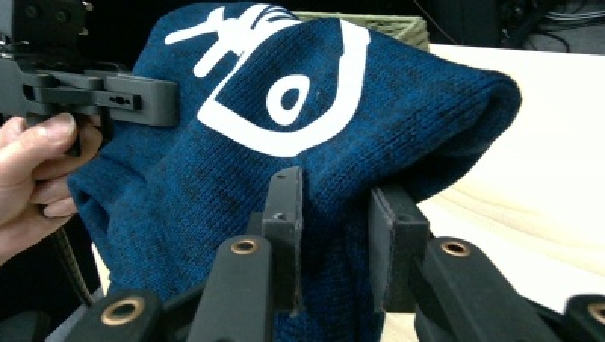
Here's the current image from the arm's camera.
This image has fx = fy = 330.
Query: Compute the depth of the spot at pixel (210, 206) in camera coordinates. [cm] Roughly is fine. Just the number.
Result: 13
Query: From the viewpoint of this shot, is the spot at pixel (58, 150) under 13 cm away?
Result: no
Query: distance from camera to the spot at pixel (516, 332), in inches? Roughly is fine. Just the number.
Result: 2
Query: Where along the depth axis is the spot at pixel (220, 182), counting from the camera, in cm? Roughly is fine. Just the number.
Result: 13
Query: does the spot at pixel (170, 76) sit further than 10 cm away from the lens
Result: yes
